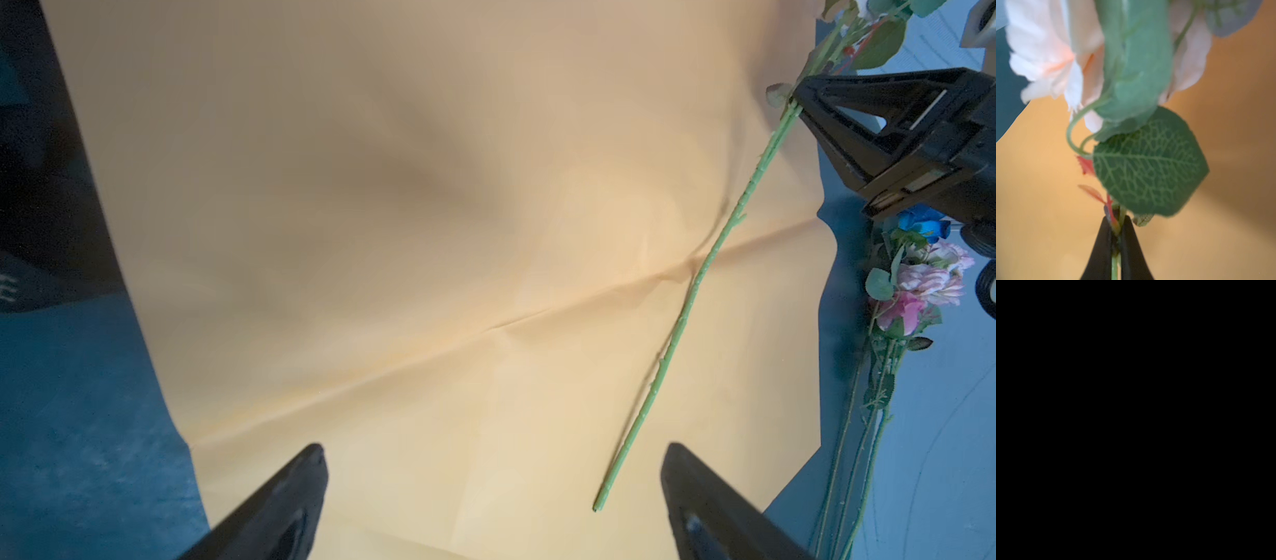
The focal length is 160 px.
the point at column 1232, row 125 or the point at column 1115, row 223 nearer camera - The point at column 1115, row 223
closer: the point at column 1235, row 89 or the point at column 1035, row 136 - The point at column 1235, row 89
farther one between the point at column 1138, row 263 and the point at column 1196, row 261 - The point at column 1196, row 261
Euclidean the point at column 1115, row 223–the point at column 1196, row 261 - 8 cm
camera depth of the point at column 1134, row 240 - 7 cm
